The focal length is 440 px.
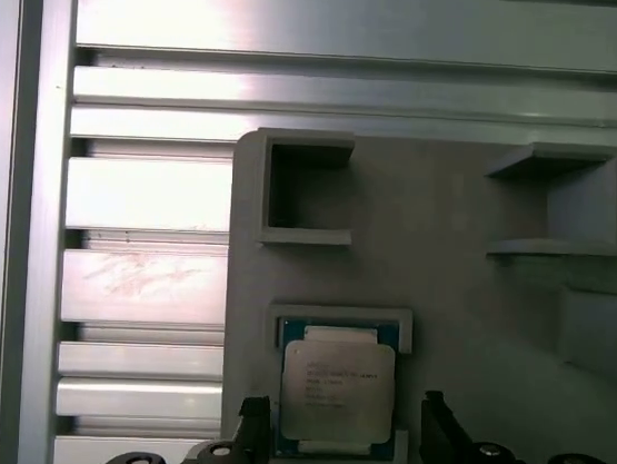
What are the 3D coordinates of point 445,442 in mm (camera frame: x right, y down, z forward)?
(38, 58, 120)

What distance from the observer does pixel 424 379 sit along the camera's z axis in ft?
0.60

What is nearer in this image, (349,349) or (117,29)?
(349,349)

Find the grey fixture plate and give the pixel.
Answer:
(466, 276)

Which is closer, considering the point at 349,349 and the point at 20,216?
the point at 349,349

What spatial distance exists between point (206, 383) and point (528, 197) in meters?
0.16

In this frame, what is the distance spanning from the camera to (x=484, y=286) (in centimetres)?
18.5

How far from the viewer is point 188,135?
0.19 m

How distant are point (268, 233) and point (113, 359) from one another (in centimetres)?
9.9

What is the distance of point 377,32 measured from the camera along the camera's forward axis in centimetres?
19.6

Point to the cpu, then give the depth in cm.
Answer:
(338, 392), 16.8 cm

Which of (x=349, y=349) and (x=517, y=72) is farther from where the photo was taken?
(x=517, y=72)

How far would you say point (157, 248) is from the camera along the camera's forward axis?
0.19 m

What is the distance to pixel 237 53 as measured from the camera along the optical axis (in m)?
0.20

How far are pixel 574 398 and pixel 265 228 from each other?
0.15 metres

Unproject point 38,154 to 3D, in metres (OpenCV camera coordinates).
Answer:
(-0.117, -0.034, 0.193)

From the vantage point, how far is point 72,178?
0.632ft

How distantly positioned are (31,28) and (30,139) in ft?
0.16

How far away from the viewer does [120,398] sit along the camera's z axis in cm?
18.9
